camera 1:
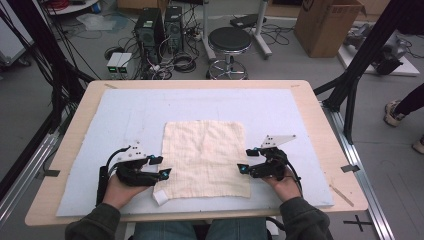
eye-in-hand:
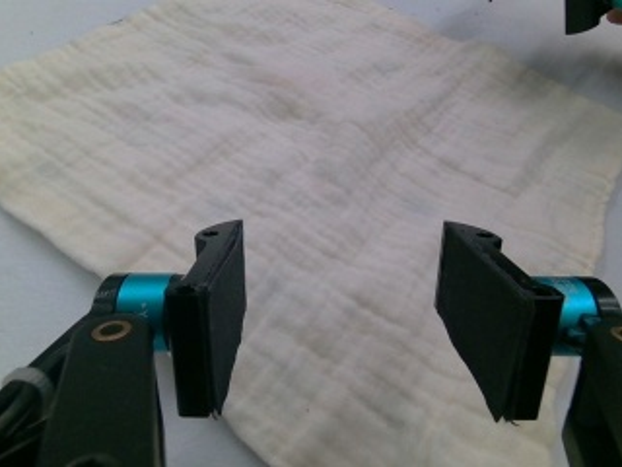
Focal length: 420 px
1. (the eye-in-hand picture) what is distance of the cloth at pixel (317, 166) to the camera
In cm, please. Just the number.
20.9
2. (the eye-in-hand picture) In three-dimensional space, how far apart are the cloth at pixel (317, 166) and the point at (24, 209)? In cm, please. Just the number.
12.8
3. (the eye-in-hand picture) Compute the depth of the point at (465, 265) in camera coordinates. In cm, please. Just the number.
9.1
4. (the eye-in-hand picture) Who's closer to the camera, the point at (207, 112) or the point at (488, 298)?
point at (488, 298)
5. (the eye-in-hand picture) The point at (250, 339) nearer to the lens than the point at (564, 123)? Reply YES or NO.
YES
